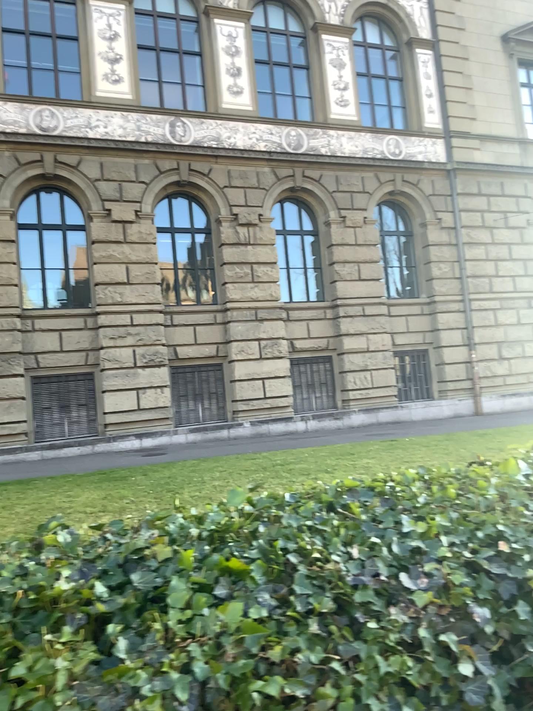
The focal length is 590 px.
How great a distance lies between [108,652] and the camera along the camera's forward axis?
1153 mm

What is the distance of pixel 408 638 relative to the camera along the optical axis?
4.08ft

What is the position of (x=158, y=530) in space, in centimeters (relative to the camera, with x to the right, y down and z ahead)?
(-30, 51, 164)

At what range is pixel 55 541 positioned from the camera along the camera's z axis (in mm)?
1506

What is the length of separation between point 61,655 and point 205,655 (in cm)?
27

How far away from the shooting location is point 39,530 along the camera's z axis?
162 centimetres

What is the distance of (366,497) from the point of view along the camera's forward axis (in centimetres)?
176

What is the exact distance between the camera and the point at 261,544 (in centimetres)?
147

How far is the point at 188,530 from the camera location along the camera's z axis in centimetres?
160

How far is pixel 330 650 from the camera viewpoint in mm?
1190

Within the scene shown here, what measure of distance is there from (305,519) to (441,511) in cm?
40

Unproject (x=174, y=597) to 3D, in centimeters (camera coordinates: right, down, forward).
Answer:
(-20, 54, 128)

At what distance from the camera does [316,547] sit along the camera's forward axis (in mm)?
1455

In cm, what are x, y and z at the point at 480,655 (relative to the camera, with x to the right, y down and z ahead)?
(46, 66, 126)

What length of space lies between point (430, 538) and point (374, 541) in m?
0.15
